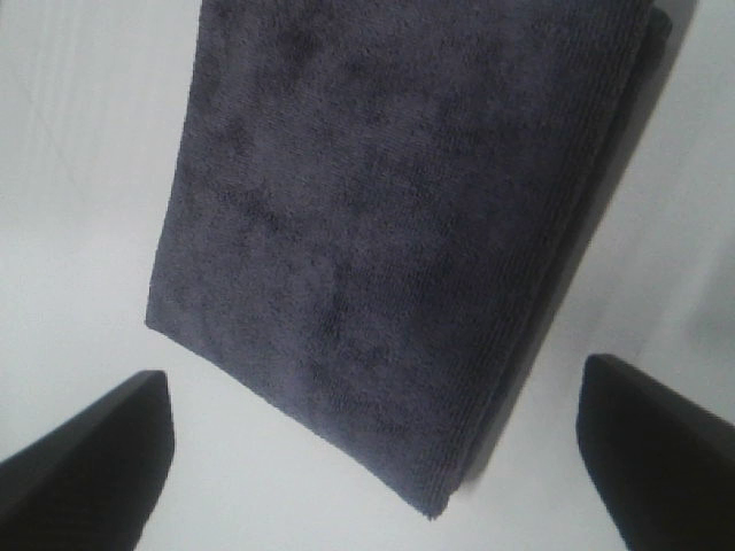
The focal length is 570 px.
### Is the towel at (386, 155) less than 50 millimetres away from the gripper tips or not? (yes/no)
No

